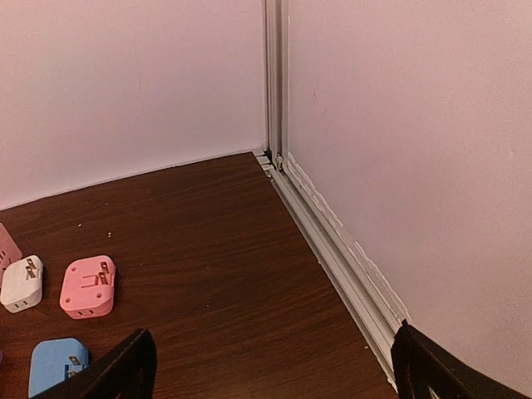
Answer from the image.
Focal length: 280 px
The straight-line distance between the gripper tips and the pink adapter at <87, 291> is 22 cm.
